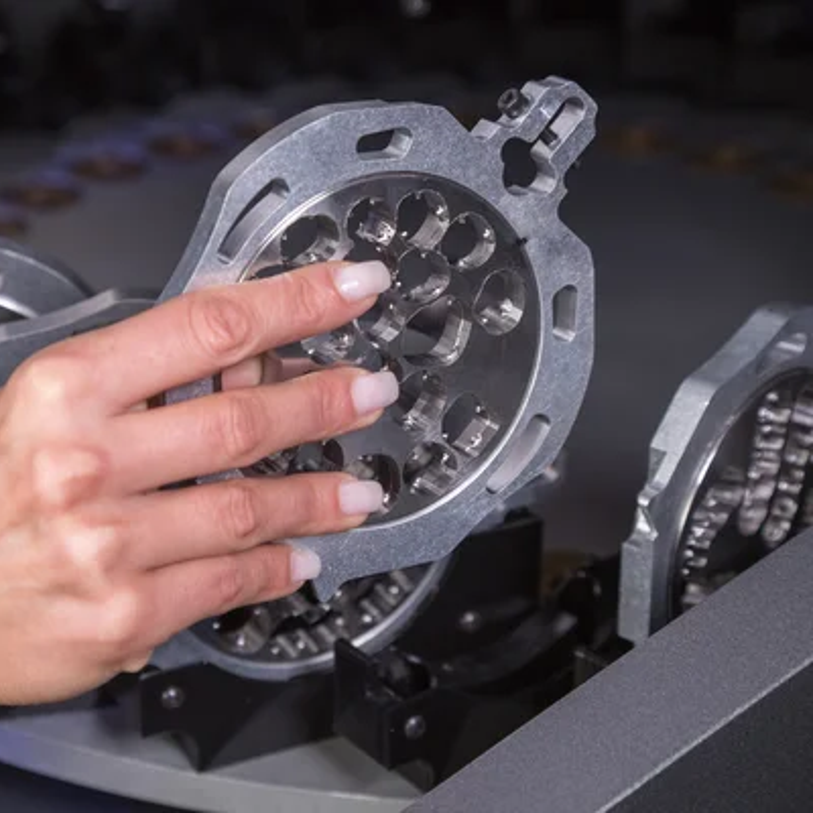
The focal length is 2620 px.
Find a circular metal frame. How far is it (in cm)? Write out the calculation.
Position in the image: (525, 216)
Edge pixels: (383, 102), (480, 517)
Size in the image = √((480 − 383)² + (517 − 102)²) = 426 px
Physical size ≈ 12.6 cm
Distance from the camera = focal length × physical size / size in the image = 2620 × 12.6 / 426 = 77.5 cm
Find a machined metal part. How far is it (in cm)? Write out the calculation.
Position in the image: (440, 305)
Edge pixels: (395, 106), (460, 537)
Size in the image = √((460 − 395)² + (537 − 106)²) = 436 px
Physical size ≈ 13.0 cm
Distance from the camera = focal length × physical size / size in the image = 2620 × 13.0 / 436 = 78.1 cm
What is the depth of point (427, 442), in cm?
80.3
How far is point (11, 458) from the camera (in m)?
0.688
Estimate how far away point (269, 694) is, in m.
0.897
